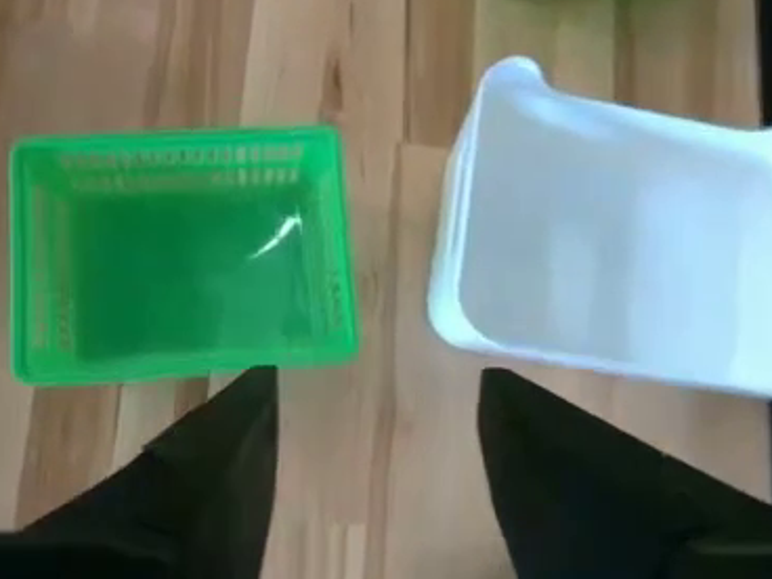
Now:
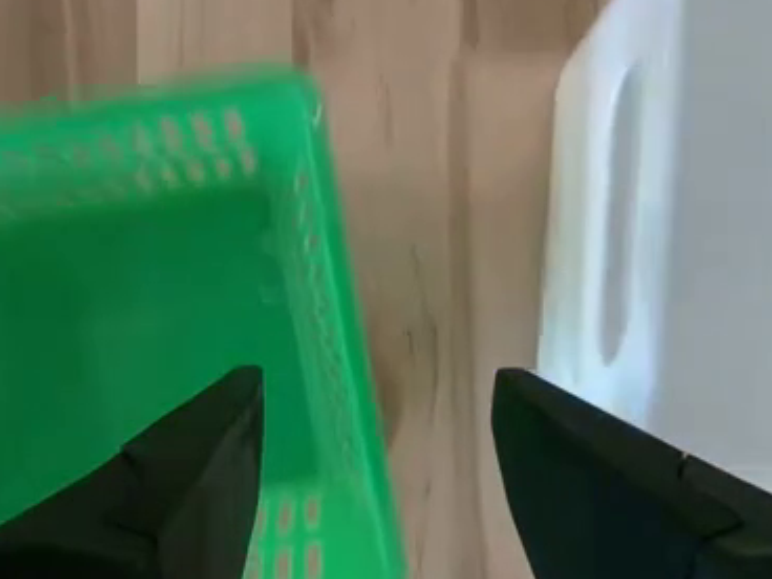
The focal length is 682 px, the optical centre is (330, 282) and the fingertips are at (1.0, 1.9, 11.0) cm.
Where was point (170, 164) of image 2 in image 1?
[262, 167]
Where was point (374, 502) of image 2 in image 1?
[349, 324]
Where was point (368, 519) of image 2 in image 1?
[344, 332]
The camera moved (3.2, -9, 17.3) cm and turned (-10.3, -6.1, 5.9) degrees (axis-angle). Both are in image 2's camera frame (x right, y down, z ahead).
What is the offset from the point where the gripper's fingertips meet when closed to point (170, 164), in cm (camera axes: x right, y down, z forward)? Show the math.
Match in image 1: (262, 167)
Lens distortion: small
Corrected for the turn = (262, 167) rotated by (10.3, 6.1, -5.9) degrees = (315, 41)
Shift in x = 315 - 170 = 145 px
Pixels from centre = 315 - 330 = -15 px
Depth = (focal length * move right - pixels from centre * move ahead) / shift = (682 * 3.2 - (-15) * 17.3) / 145 = (2182.4 - (-259.5)) / 145 = 2441.9 / 145 = 16.8 cm
Right of the camera = (x - centre x) * depth / focal length = (170 - 330) * 16.8 / 682 = -3.9 cm
Down from the camera = (y - centre y) * depth / focal length = (164 - 282) * 16.8 / 682 = -2.9 cm
From the fingertips = (right, down, depth) - fingertips = (-3.9, -2.9, 16.8) - (1.0, 1.9, 11.0) = (-4.9, -4.8, 5.8) cm
Is that point where the fingertips would close? no
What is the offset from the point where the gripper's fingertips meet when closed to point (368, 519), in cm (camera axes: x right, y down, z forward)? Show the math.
Match in image 1: (344, 332)
Lens distortion: small
Corrected for the turn = (344, 332) rotated by (10.3, 6.1, -5.9) degrees = (416, 204)
Shift in y = 204 - 519 = -315 px
Pixels from centre = 204 - 282 = -78 px
Depth = (focal length * move down - pixels from centre * move ahead) / shift = (682 * (-9) - (-78) * 17.3) / (-315) = (-6138 - (-1349.4)) / (-315) = -4788.6 / (-315) = 15.2 cm
Right of the camera = (x - centre x) * depth / focal length = (368 - 330) * 15.2 / 682 = 0.8 cm
Down from the camera = (y - centre y) * depth / focal length = (519 - 282) * 15.2 / 682 = 5.3 cm
From the fingertips = (right, down, depth) - fingertips = (0.8, 5.3, 15.2) - (1.0, 1.9, 11.0) = (-0.2, 3.4, 4.2) cm
Is that point where the fingertips would close? no
